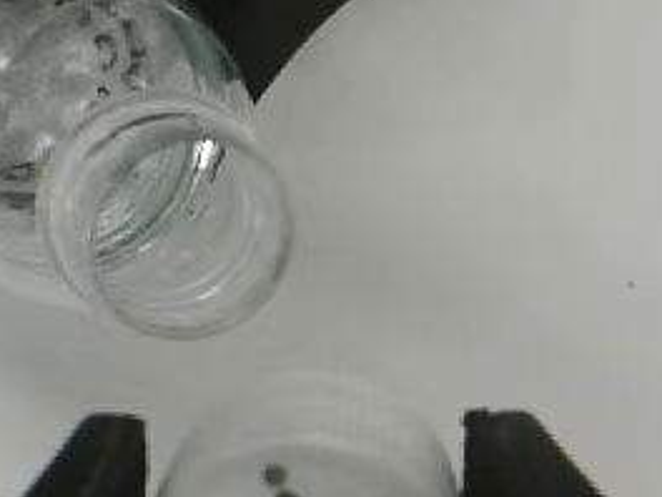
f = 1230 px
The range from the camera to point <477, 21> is 13.9 in.
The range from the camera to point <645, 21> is 14.6 in.
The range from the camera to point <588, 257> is 15.2 in.
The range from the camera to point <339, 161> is 13.7 in.
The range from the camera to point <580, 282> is 15.2 in.
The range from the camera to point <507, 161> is 14.4 in.
